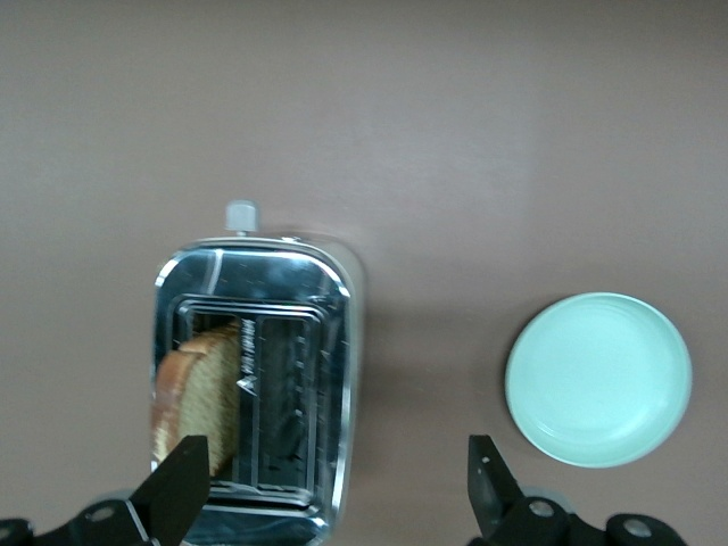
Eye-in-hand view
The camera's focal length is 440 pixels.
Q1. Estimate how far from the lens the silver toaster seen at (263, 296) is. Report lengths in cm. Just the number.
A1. 32.2

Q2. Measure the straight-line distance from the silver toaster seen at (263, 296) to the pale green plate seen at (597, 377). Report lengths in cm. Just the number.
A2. 39.7

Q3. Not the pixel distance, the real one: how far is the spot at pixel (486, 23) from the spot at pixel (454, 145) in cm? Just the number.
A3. 13.2

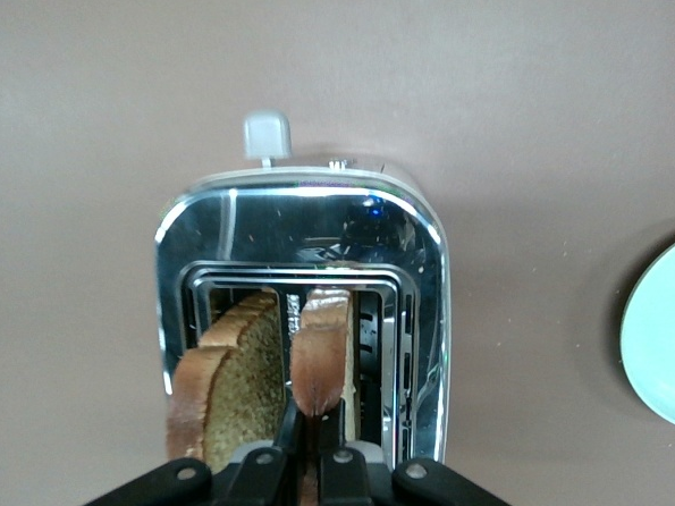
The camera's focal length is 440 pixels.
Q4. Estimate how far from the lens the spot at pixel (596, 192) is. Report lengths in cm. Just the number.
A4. 36.2

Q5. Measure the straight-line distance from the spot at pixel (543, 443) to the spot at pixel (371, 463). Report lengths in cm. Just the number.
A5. 37.7

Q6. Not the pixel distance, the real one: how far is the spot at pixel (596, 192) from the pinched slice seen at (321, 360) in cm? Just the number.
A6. 31.7

